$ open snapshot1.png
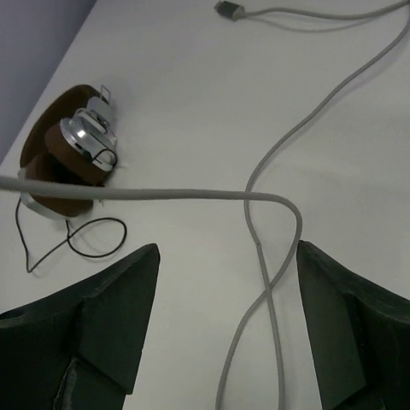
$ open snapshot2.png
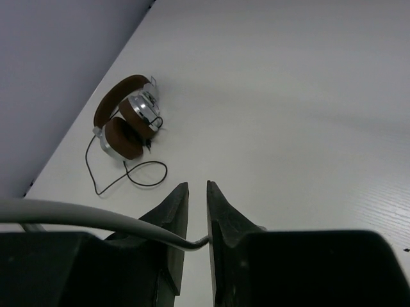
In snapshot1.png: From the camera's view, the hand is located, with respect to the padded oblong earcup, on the right.
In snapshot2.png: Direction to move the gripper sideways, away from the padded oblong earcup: right.
